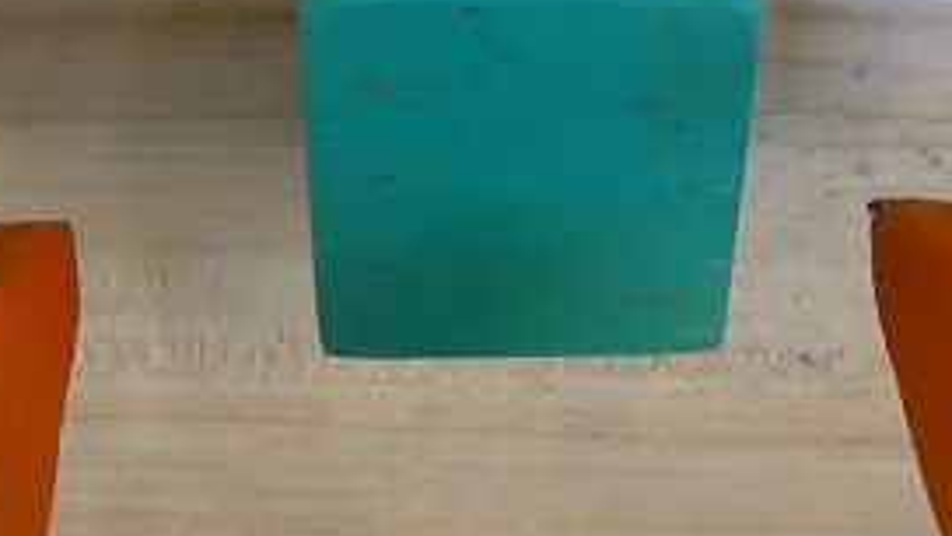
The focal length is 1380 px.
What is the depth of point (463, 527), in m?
0.206
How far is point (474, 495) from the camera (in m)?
0.202
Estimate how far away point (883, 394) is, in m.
0.191
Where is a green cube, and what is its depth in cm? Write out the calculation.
Location: (530, 15)
Endpoints: (307, 102), (755, 93)
Apparent size = √((755 − 307)² + (102 − 93)²) = 448 px
True size ≈ 3.9 cm
Depth = focal length × true size / apparent size = 1380 × 3.9 / 448 = 12.0 cm
